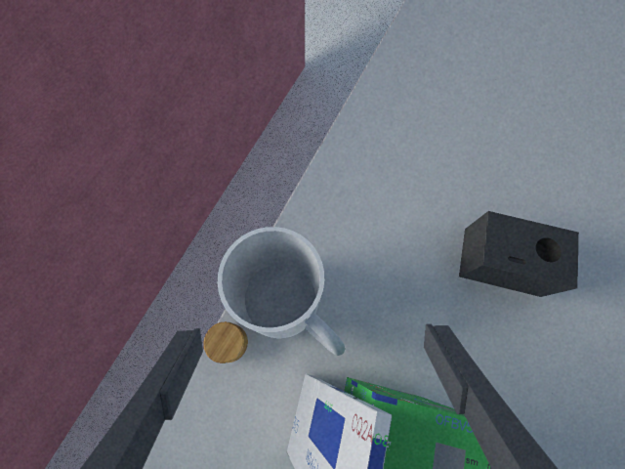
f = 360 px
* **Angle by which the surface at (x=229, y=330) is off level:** 0 degrees
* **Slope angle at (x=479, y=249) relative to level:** 89 degrees
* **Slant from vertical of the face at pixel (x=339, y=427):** 12 degrees
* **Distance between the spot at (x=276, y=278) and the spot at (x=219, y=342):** 3 inches
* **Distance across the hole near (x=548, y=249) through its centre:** 1 inch
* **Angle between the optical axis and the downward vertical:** 18 degrees
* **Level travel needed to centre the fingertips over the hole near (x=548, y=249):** 9 inches
